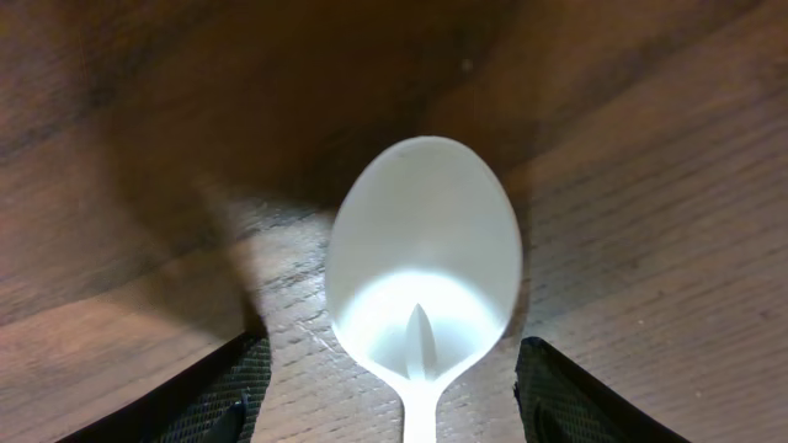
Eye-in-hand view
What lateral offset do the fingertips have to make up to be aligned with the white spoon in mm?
Right 7 millimeters
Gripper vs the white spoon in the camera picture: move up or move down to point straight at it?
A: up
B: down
A
